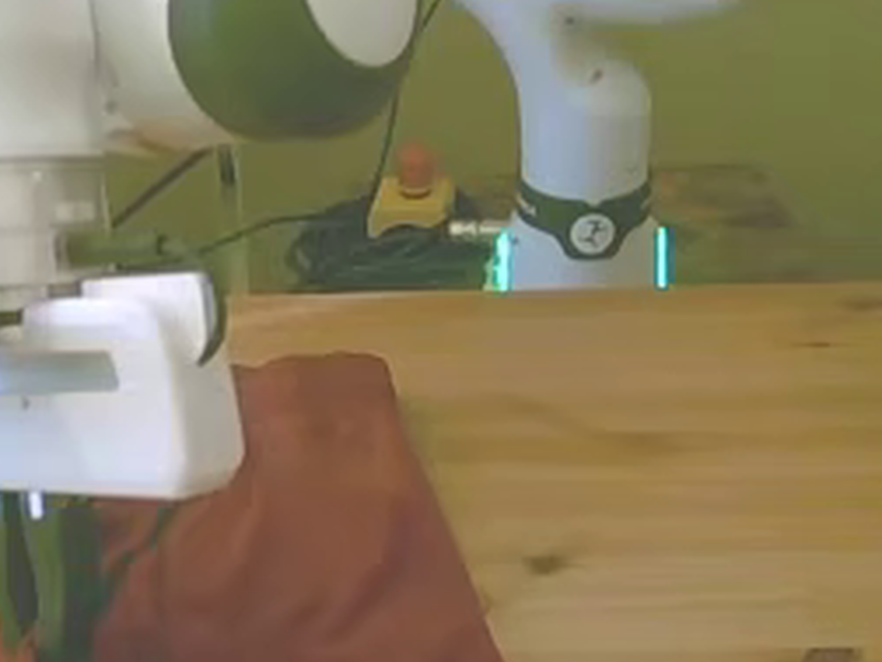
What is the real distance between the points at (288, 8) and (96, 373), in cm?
14.9
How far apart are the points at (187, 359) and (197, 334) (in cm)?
1.0
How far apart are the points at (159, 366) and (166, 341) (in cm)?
0.9
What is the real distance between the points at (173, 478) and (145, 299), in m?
0.064
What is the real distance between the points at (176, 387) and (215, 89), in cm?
11.5
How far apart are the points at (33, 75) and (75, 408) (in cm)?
12.3
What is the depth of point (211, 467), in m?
0.499
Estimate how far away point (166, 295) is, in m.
0.490
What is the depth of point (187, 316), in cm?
49.3
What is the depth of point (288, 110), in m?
0.507
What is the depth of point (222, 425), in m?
0.501
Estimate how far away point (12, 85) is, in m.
0.499
